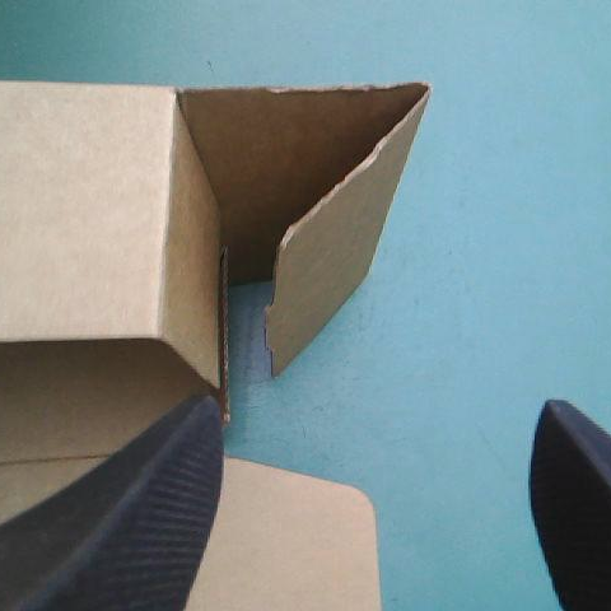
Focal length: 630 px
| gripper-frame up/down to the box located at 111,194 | up: 0.023 m |
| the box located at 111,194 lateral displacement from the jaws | left: 0.091 m |
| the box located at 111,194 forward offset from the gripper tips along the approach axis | 0.110 m |
